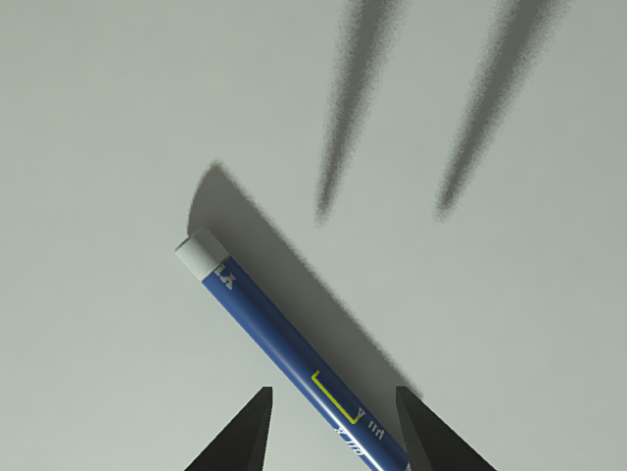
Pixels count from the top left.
<question>What left-right and up-down translation of the end effector aligns it with the marker at <290, 351>, leaving depth alone? Give it in centimetres.</question>
<answer>1.5 to the left / 0.7 up</answer>
<question>What planar nudge makes the fingers point straight at the surface at <113, 78>? Give it in centimetres.</question>
<answer>7.8 to the left / 10.2 up</answer>
<question>please estimate depth for the marker at <290, 351>
Give it in centimetres. Just the number.</question>
<answer>17.2</answer>
<question>how far should the hand go to the side and up or down to be in front of the surface at <546, 264>
Give it in centimetres.</question>
<answer>7.9 to the right / 3.5 up</answer>
<question>How far must the end effector travel sideways and vertically to aim directly at the surface at <97, 426>? Give it in centimetres.</question>
<answer>9.2 to the left / 2.9 down</answer>
<question>What forward advance puts the fingertips level with the surface at <113, 78>? Give it in centimetres. Just the number.</question>
<answer>3.1</answer>
